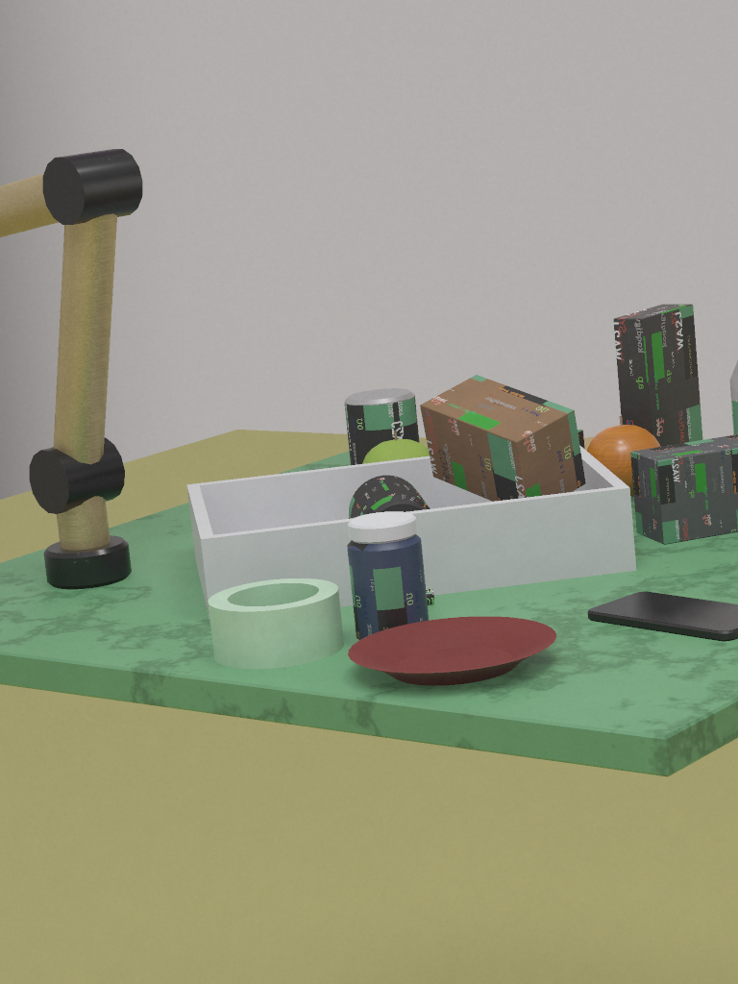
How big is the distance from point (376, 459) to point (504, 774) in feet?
7.39

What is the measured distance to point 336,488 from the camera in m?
2.48

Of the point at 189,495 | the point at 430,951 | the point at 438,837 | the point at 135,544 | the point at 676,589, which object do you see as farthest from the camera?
the point at 438,837

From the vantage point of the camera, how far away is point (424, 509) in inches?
91.02

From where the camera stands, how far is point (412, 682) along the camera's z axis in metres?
1.97

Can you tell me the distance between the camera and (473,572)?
88.64 inches

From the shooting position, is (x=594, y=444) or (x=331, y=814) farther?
(x=331, y=814)

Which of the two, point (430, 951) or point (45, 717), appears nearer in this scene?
point (430, 951)

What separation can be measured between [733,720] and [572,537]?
431 mm

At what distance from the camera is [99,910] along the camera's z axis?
13.933 feet

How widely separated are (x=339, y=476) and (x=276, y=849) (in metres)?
2.09

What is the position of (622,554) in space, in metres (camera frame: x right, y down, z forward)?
(0.224, 0.056, 2.264)

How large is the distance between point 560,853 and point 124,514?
3415 millimetres

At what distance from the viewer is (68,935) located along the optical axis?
4147 millimetres

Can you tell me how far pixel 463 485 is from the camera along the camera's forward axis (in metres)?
2.35

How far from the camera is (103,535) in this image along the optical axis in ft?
7.96

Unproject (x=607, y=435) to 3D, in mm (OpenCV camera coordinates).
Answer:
(238, -56, 2553)
